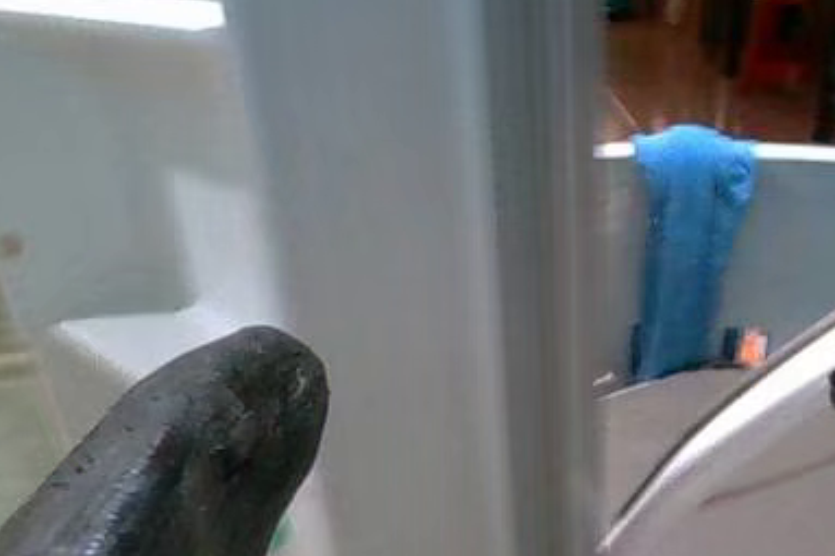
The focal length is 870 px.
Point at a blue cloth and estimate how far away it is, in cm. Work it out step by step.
Location: (700, 173)
Edge pixels: (695, 125), (695, 365)
Apparent span = 365 − 125 = 240 px
Actual span ≈ 24.1 cm
Depth = focal length × actual span / apparent span = 870 × 24.1 / 240 = 87.4 cm
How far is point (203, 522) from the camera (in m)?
0.073
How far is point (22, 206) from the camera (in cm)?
54.4
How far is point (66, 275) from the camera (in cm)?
57.0
